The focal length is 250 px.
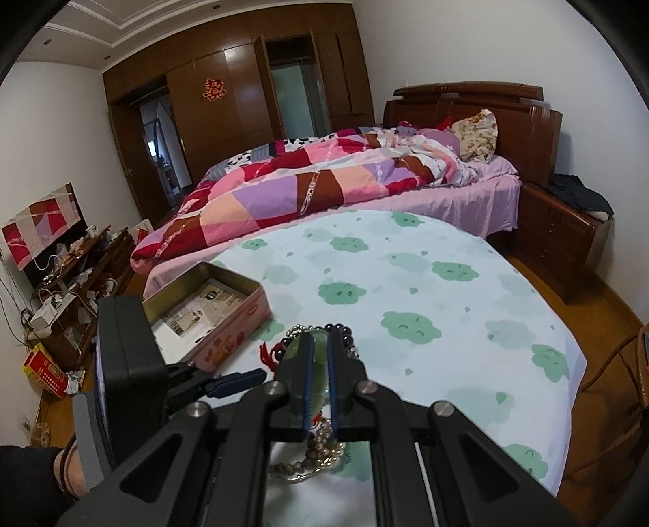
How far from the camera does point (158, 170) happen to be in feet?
10.864

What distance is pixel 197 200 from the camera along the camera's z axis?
1.219m

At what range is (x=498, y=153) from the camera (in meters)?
1.095

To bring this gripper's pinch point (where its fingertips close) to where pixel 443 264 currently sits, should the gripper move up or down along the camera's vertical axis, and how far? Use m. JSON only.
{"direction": "up", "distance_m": 0.055}

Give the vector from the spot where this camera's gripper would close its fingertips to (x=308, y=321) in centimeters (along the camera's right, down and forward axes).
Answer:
(-1.2, 2.0, 17.8)

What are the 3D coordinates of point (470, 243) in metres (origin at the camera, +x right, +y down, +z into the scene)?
(0.255, -0.055, 0.355)

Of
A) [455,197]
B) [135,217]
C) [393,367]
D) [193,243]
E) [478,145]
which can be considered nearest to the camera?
[393,367]

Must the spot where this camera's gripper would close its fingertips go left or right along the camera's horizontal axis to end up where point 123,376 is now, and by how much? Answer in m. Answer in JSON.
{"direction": "left", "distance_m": 0.071}

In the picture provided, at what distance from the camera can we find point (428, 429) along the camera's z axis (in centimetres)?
6.1

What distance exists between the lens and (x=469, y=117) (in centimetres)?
122.2

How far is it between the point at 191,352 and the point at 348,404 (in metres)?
0.212

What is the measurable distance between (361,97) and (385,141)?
2.163 meters

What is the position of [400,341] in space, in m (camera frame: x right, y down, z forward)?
(0.091, 0.070, 0.253)

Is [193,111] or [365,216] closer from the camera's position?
[365,216]

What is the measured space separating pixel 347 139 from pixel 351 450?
4.713ft

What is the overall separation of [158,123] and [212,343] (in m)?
4.829

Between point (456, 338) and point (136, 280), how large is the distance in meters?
2.341

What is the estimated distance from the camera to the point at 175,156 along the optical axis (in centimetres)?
379.2

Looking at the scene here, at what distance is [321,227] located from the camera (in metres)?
0.493

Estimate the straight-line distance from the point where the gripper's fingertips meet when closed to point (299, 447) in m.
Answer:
0.124

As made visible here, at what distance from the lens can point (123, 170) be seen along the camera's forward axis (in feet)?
7.750

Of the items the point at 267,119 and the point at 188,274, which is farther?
the point at 267,119

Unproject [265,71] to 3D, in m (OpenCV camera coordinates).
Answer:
(-0.620, -2.482, 2.186)

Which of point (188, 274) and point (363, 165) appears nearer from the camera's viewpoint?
point (188, 274)

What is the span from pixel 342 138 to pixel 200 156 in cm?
239.4

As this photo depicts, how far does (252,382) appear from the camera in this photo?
0.663 feet

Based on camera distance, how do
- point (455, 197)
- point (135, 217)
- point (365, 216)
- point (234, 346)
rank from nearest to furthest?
point (234, 346) < point (365, 216) < point (455, 197) < point (135, 217)
